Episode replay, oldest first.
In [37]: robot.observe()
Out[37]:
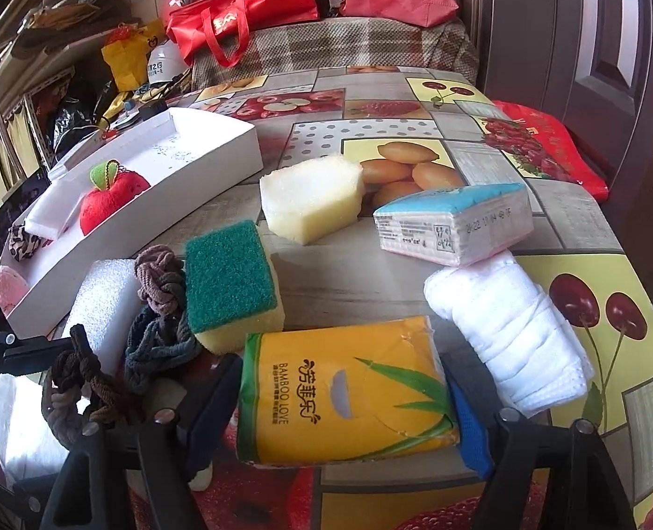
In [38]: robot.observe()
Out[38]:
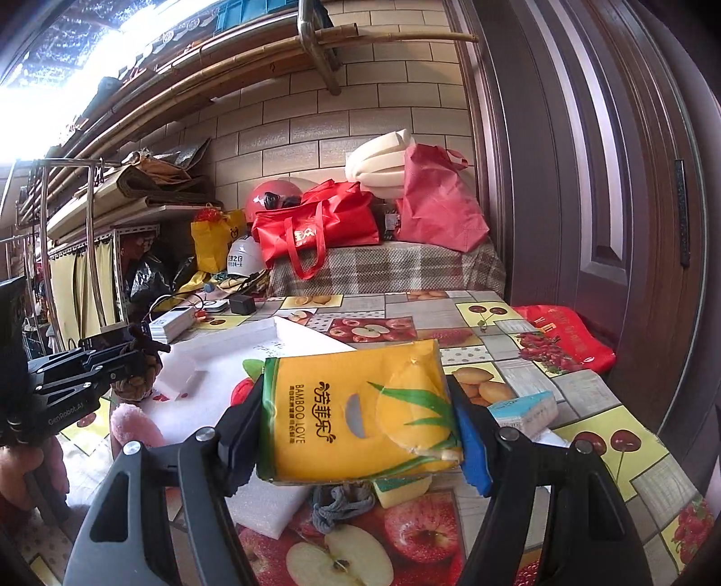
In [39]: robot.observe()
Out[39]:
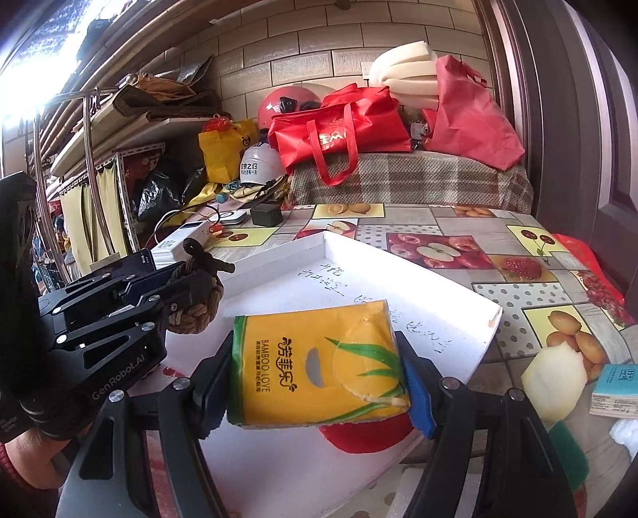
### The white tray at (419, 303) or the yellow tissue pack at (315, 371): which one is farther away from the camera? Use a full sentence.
From the camera's viewpoint, the farther of the white tray at (419, 303) and the yellow tissue pack at (315, 371) is the white tray.

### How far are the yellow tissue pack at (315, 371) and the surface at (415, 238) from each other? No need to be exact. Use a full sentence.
Measured point to point, the yellow tissue pack at (315, 371) and the surface at (415, 238) are 14 inches apart.

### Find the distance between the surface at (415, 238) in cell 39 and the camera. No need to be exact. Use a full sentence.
Along the camera's viewing axis, the surface at (415, 238) in cell 39 is 15 inches out.

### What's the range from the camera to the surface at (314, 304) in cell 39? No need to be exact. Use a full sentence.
Looking through the camera, the surface at (314, 304) in cell 39 is about 10 inches away.

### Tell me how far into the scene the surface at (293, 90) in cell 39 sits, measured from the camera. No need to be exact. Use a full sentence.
The surface at (293, 90) in cell 39 sits 27 inches from the camera.

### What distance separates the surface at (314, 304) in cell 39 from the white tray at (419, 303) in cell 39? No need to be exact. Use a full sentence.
The direct distance between the surface at (314, 304) in cell 39 and the white tray at (419, 303) in cell 39 works out to 4 inches.

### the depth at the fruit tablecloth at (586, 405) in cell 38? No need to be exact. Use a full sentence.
The fruit tablecloth at (586, 405) in cell 38 appears at a camera distance of 9 inches.

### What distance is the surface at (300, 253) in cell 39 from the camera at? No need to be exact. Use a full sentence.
The surface at (300, 253) in cell 39 has a depth from the camera of 13 inches.

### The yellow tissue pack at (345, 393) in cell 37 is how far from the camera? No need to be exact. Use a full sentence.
The yellow tissue pack at (345, 393) in cell 37 has a depth from the camera of 3 inches.

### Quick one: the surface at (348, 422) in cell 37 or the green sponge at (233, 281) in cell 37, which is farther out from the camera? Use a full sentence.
Between the green sponge at (233, 281) in cell 37 and the surface at (348, 422) in cell 37, the greater distance from the camera belongs to the green sponge at (233, 281) in cell 37.

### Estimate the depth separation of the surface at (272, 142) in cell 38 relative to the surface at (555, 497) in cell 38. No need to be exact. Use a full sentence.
The distance from the camera to the surface at (272, 142) in cell 38 exceeds that to the surface at (555, 497) in cell 38 by 40 inches.

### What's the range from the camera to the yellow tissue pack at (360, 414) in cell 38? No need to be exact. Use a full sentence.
From where the picture was taken, the yellow tissue pack at (360, 414) in cell 38 is about 4 inches away.

